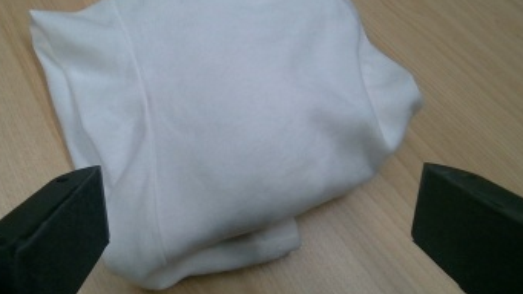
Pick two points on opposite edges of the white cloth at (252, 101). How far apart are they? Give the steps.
True size ≈ 16.0 cm
Edges: (74, 161), (385, 58)
Size in the image = √((385 − 74)² + (161 − 58)²) = 328 px
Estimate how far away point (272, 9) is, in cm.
16.1
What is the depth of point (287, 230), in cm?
14.2
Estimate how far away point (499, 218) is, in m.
0.065
